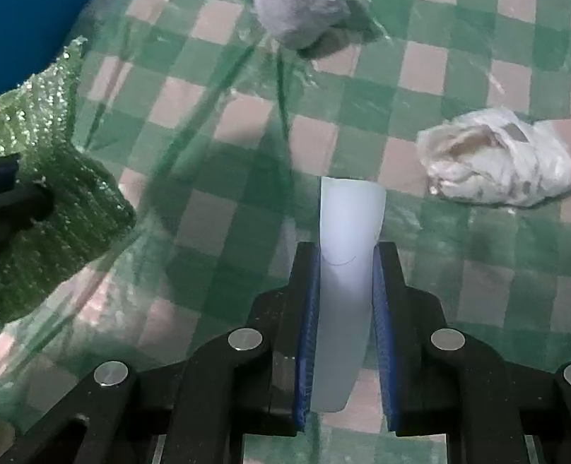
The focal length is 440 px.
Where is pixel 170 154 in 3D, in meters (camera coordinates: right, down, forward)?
(-0.074, -0.047, 0.269)

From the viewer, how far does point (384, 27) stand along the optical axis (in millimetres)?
263

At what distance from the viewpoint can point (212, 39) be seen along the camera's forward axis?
0.919 ft

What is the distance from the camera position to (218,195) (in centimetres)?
26.2

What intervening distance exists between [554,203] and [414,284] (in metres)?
0.101

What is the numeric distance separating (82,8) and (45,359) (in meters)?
0.279

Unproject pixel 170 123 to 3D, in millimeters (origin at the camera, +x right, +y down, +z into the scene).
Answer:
(-76, -68, 272)

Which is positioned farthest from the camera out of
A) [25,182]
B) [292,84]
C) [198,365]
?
[292,84]

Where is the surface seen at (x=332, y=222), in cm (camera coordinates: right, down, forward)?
(1.3, -0.3, 12.2)

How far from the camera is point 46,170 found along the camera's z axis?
14.8 cm

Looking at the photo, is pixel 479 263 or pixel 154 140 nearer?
pixel 479 263

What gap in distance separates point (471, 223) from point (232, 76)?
0.178m

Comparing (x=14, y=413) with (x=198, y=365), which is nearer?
(x=198, y=365)

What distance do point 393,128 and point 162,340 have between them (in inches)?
7.45

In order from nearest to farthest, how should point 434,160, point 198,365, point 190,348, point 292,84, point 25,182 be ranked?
point 198,365 < point 25,182 < point 434,160 < point 190,348 < point 292,84

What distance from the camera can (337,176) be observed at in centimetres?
25.6

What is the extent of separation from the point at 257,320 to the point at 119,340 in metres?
0.188

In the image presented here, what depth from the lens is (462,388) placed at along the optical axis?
0.214 feet

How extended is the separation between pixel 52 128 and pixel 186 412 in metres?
0.132

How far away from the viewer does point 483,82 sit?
0.816ft

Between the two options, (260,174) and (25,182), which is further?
(260,174)

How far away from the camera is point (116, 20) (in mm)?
283

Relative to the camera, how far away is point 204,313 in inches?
9.73
